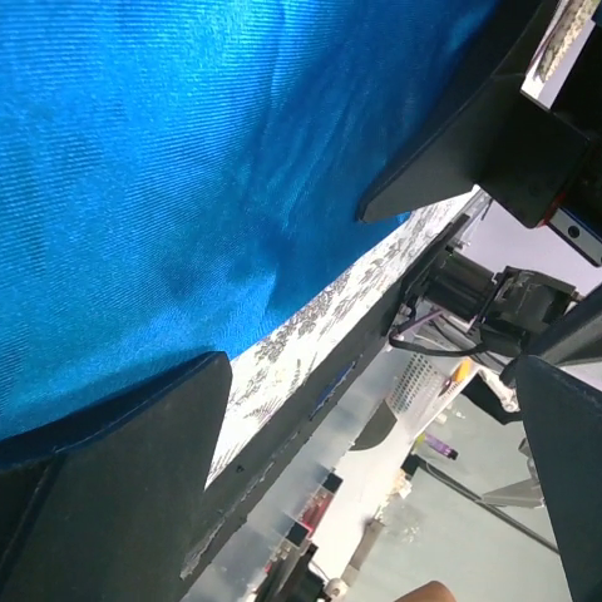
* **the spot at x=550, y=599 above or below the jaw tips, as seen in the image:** below
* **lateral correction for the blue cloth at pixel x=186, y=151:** left
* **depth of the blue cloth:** 9.2 cm
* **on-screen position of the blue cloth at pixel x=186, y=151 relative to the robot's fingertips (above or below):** above
